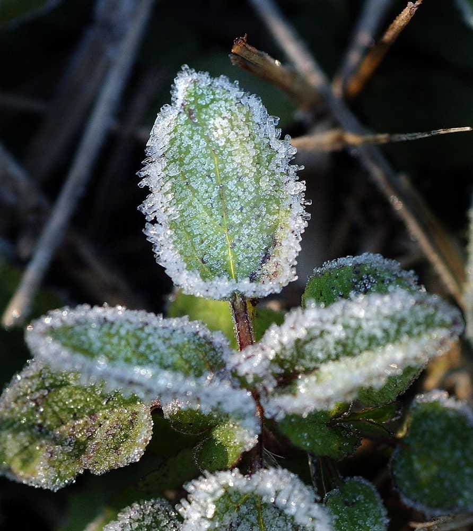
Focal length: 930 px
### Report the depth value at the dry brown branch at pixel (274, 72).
9 cm

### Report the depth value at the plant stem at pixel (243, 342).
7 cm

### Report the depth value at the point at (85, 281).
10 cm

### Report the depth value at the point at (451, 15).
10 cm

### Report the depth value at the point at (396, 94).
10 cm

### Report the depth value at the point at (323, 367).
6 cm

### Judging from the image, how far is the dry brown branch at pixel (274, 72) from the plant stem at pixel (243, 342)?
3 cm

